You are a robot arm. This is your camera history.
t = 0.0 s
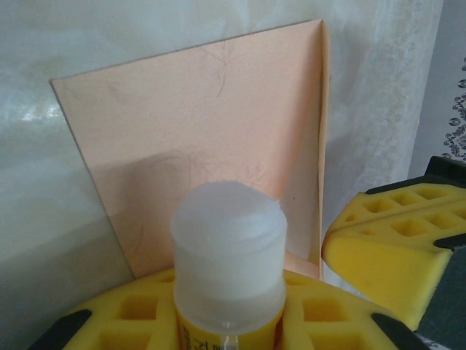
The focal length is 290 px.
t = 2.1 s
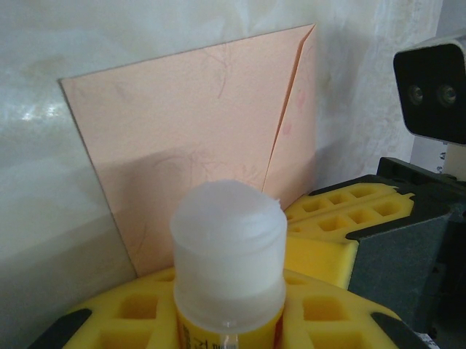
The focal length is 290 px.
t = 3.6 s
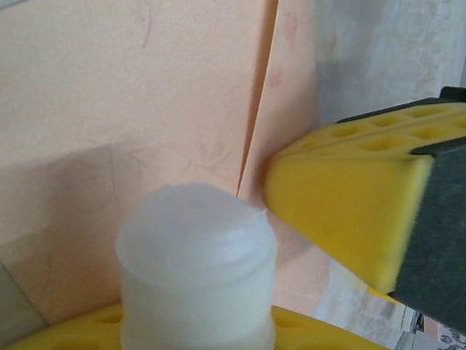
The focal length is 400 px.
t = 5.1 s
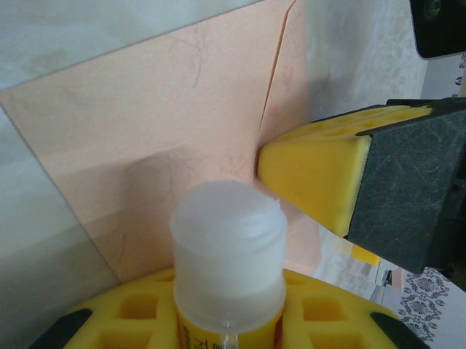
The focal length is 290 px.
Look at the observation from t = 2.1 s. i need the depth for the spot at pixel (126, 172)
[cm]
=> Maybe 7.2cm.
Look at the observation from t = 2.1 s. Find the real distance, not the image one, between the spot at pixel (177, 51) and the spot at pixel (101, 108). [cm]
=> 2.7cm
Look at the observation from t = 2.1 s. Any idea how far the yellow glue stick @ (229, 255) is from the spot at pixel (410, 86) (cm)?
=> Somewhere around 13.2cm.
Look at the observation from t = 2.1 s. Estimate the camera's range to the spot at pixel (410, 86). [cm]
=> Around 13.2cm.
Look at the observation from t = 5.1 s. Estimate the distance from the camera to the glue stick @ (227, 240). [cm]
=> The glue stick @ (227, 240) sits about 4.8cm away.
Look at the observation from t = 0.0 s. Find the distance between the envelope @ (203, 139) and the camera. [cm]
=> It's 8.9cm away.
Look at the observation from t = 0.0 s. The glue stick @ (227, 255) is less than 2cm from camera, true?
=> no
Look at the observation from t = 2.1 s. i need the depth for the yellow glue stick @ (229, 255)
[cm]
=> I'd say 4.8cm.
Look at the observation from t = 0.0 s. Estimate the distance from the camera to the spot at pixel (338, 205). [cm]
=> It's 21.1cm away.
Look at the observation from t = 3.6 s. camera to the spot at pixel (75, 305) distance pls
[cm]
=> Close to 7.8cm.
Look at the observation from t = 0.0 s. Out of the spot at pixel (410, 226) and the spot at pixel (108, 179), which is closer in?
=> The spot at pixel (108, 179), I think.
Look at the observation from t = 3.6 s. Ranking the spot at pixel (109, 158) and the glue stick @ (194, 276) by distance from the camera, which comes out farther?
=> The spot at pixel (109, 158) is more distant.
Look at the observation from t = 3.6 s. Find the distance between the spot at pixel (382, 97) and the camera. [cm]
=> 22.6cm.
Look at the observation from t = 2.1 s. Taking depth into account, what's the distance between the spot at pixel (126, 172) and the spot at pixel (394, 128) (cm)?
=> About 32.2cm apart.
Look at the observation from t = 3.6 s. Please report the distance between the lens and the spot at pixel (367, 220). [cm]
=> That's 9.6cm.
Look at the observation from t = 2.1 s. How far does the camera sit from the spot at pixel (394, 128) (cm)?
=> The camera is 31.2cm from the spot at pixel (394, 128).
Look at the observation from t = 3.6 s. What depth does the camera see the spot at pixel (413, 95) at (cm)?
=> The camera is 28.7cm from the spot at pixel (413, 95).
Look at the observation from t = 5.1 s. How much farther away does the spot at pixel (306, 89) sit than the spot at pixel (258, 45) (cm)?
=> Something like 3.5cm.
